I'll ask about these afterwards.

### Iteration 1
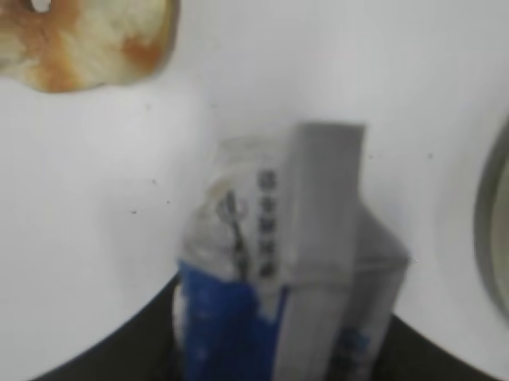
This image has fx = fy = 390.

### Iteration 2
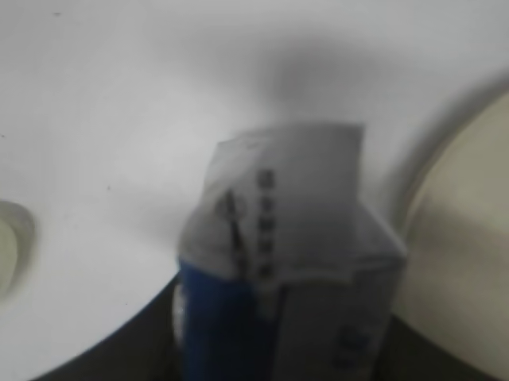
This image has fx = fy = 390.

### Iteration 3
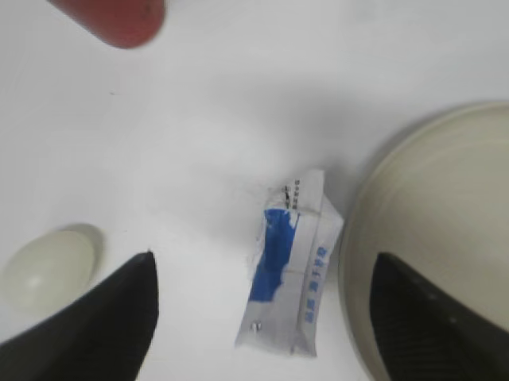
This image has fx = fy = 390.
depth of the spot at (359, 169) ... 25.6 centimetres
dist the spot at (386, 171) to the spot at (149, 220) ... 15.8 centimetres
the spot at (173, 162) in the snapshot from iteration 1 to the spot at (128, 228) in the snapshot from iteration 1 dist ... 3.8 centimetres
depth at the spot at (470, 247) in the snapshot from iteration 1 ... 20.7 centimetres
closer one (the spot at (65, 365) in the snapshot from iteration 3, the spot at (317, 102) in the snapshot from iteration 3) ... the spot at (65, 365) in the snapshot from iteration 3
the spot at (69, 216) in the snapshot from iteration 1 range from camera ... 18.1 centimetres
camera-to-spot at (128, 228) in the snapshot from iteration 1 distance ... 18.5 centimetres
